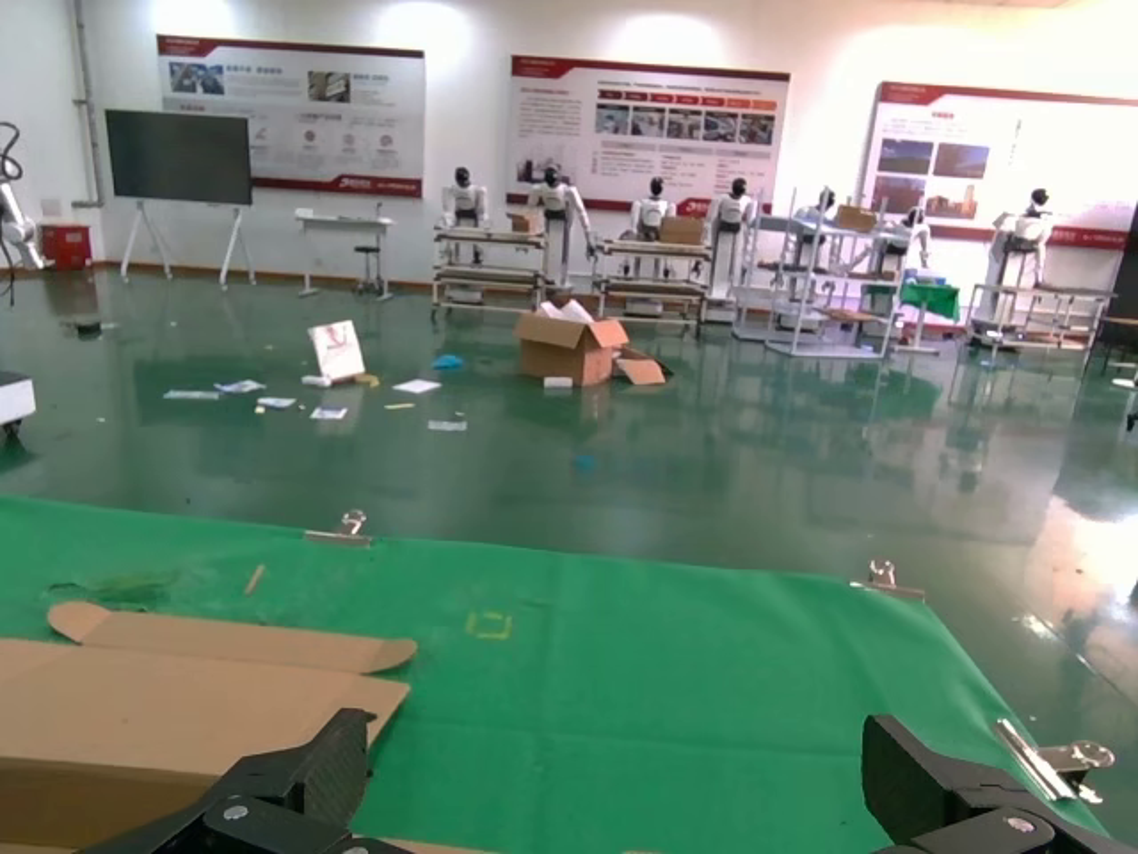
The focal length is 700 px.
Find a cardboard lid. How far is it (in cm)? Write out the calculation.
Pixel: (89, 623)
Edges: (48, 619), (406, 661)
Apparent span = sqrt((406 - 48)^2 + (661 - 619)^2) = 360 px
True span ≈ 30.9 cm
Distance from the camera = focal length * true span / apparent span = 700 * 30.9 / 360 = 60.1 cm
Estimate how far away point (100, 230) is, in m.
6.436
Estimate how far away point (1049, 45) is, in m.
5.176
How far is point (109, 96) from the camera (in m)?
6.042
